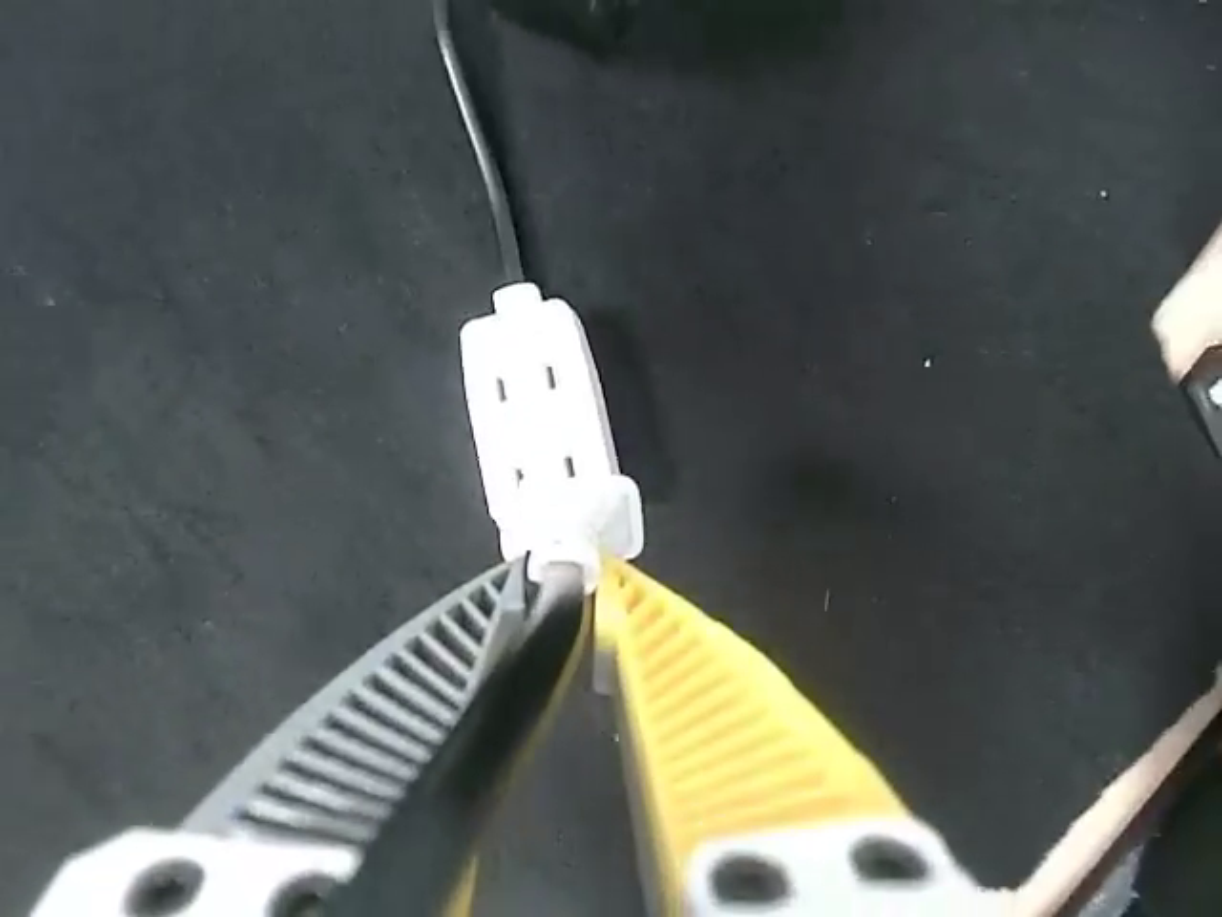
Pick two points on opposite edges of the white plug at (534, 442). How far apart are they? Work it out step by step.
Physical size ≈ 2.5 cm
Edge pixels: (480, 461), (605, 419)
Apparent size = √((605 − 480)² + (461 − 419)²) = 132 px
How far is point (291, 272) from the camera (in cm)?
23.9
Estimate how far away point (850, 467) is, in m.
0.214
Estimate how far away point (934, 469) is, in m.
0.211
